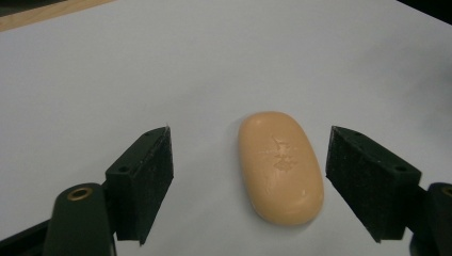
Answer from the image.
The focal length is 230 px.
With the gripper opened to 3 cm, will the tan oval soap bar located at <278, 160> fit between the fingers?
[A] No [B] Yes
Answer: A
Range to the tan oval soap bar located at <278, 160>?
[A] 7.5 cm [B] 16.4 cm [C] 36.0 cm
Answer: B
